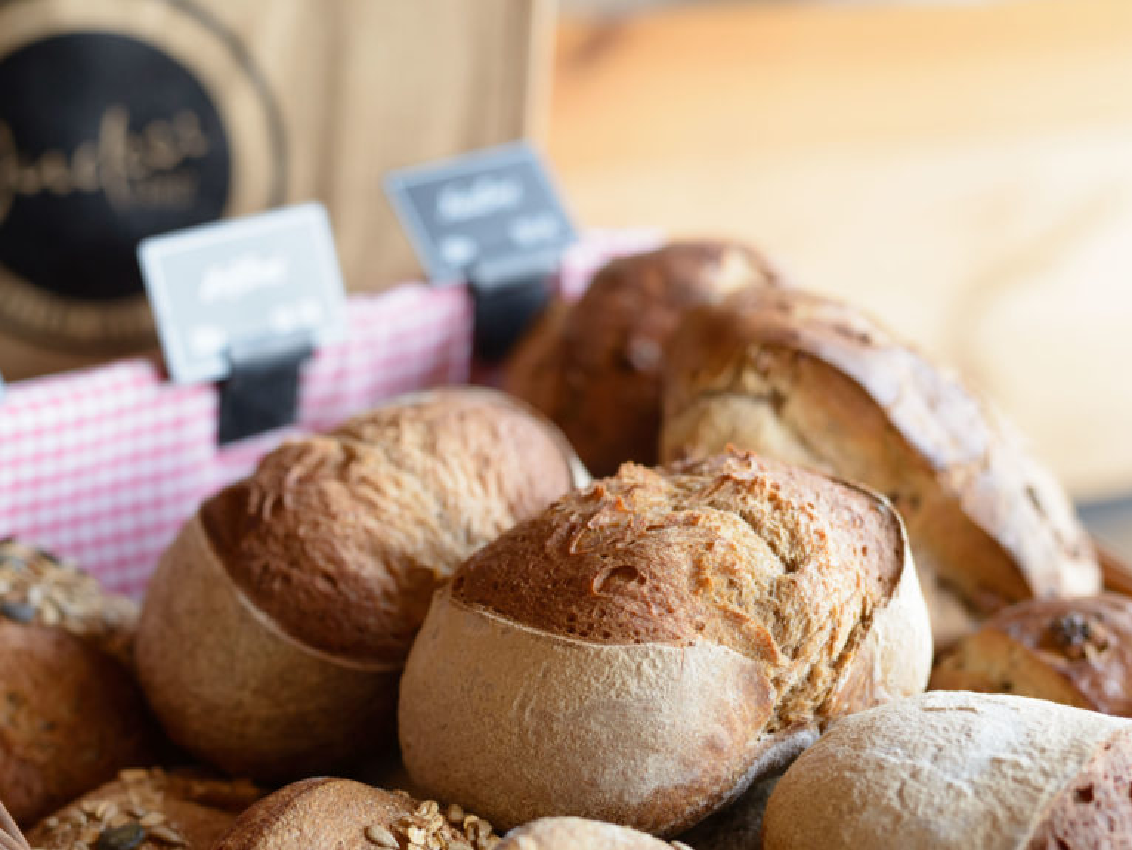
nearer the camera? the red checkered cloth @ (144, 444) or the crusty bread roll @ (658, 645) the crusty bread roll
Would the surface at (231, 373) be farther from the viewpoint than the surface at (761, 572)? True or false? true
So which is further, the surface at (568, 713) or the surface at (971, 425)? the surface at (971, 425)
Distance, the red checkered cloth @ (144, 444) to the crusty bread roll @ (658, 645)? 256 mm
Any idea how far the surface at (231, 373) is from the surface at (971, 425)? 261 mm
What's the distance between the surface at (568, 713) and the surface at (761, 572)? 67 mm
